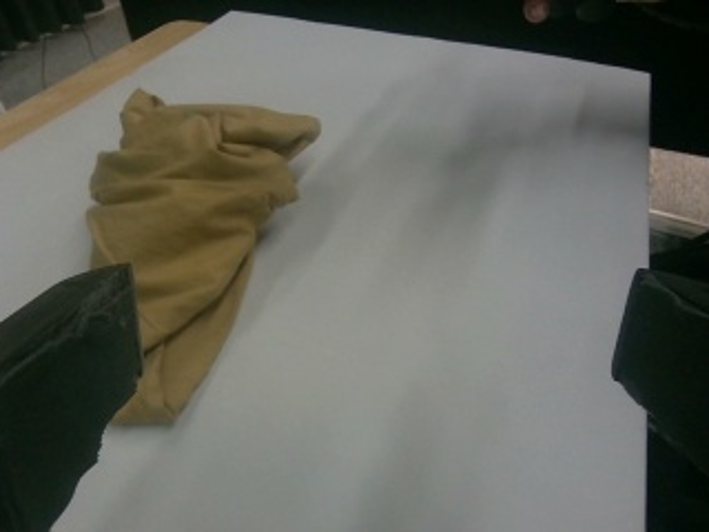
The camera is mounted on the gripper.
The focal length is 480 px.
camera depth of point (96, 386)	7cm
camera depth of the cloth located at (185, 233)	26cm
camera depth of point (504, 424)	23cm
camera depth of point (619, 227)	34cm
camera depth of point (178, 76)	50cm
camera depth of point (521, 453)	22cm
